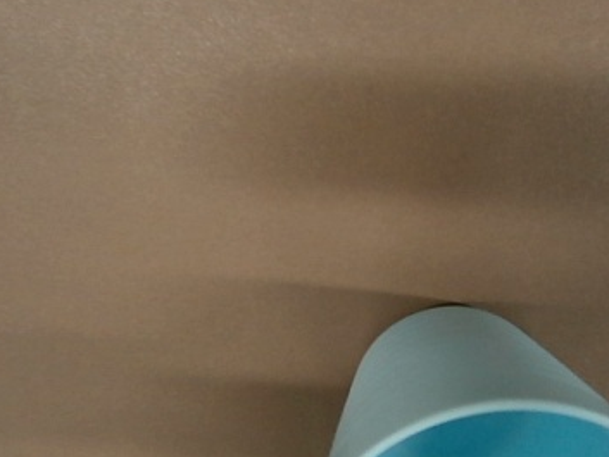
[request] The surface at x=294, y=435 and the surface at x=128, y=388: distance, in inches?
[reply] 2.1 inches
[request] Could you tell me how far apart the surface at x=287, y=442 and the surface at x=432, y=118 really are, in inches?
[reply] 4.2 inches
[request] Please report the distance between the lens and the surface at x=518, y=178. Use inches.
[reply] 7.2 inches
